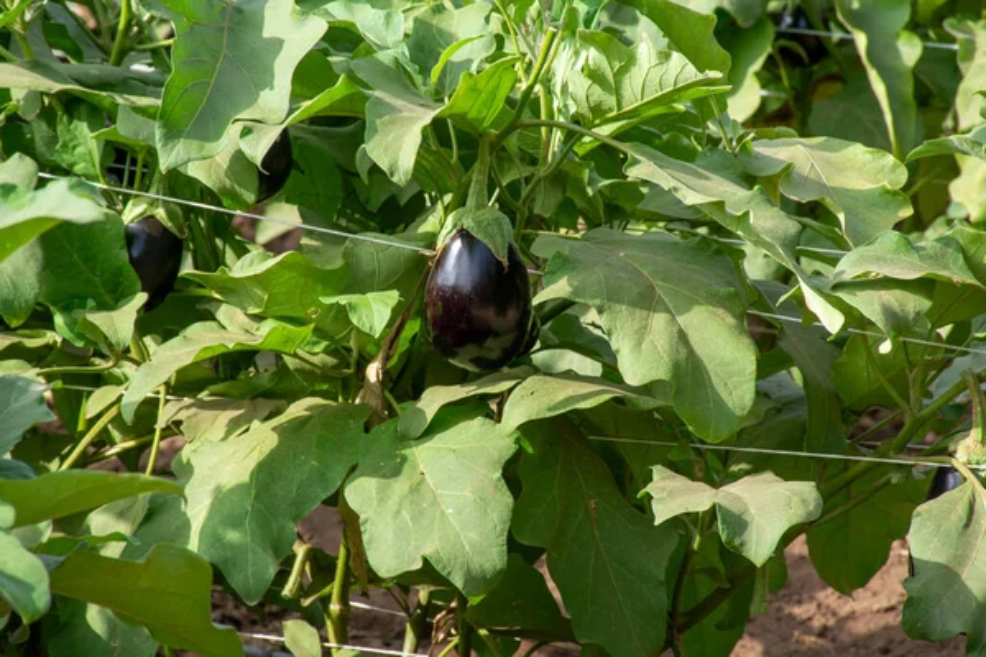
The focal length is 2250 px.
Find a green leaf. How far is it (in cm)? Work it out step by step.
Location: (666, 319)
Endpoints: (582, 237), (751, 404)
Size in the image = sqrt((751 - 582)**2 + (404 - 237)**2) = 238 px
True size ~ 21.0 cm
Distance = focal length * true size / size in the image = 2250 * 21.0 / 238 = 198.5 cm
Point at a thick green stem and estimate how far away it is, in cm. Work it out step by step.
Location: (340, 598)
Endpoints: (336, 652), (344, 536)
Size in the image = sqrt((344 - 336)**2 + (652 - 536)**2) = 116 px
True size ~ 11.9 cm
Distance = focal length * true size / size in the image = 2250 * 11.9 / 116 = 230.8 cm
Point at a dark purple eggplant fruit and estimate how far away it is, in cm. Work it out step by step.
Location: (477, 304)
Endpoints: (464, 230), (488, 370)
Size in the image = sqrt((488 - 464)**2 + (370 - 230)**2) = 142 px
True size ~ 12.5 cm
Distance = focal length * true size / size in the image = 2250 * 12.5 / 142 = 198.1 cm
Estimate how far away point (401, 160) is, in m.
1.868
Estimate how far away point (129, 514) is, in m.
2.104
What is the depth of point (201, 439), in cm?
212.8
